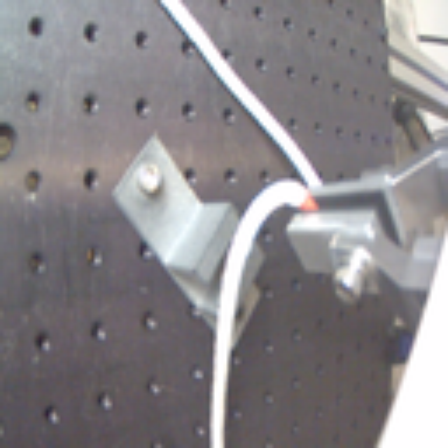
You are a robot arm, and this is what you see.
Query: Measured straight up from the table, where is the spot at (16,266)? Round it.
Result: Its height is 0 centimetres.
